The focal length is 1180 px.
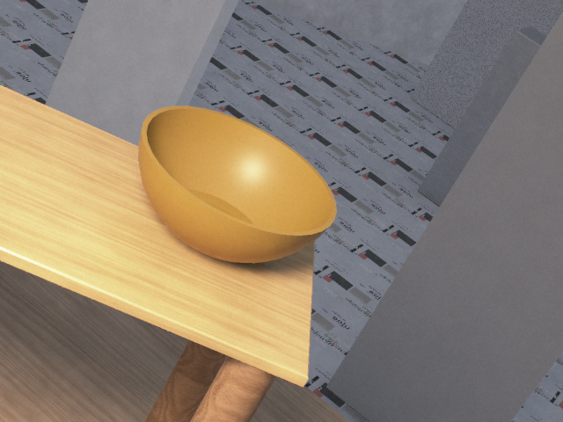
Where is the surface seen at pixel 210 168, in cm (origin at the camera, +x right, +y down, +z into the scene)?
(-4.3, -2.6, 71.7)

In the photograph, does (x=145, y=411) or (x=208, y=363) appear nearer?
(x=208, y=363)

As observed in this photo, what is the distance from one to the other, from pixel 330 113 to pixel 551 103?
148.6 centimetres

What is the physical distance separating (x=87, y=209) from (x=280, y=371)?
0.140 meters

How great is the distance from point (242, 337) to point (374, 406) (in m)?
1.637

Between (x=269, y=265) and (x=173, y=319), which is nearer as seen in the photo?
(x=173, y=319)

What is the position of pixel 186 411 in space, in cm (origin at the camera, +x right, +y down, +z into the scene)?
(-6.4, 13.5, 79.5)

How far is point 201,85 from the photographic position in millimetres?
3128

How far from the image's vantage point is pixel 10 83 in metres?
2.674

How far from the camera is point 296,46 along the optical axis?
12.119 feet

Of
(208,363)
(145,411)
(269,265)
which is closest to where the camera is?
(269,265)

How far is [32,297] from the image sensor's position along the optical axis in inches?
38.79

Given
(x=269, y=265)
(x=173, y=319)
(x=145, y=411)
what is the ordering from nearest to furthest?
(x=173, y=319)
(x=269, y=265)
(x=145, y=411)

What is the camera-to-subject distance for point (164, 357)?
1000 millimetres

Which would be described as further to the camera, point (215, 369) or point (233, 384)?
point (215, 369)

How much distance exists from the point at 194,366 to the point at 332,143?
245.2cm

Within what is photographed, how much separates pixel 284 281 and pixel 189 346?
12.7 cm

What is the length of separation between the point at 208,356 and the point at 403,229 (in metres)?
2.227

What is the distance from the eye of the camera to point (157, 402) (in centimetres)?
80.4

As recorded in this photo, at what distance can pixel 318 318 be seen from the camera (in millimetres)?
2448

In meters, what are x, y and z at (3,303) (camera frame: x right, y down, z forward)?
(-0.227, 0.076, 0.961)

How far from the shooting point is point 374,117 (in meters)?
3.500

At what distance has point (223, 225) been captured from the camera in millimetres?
619
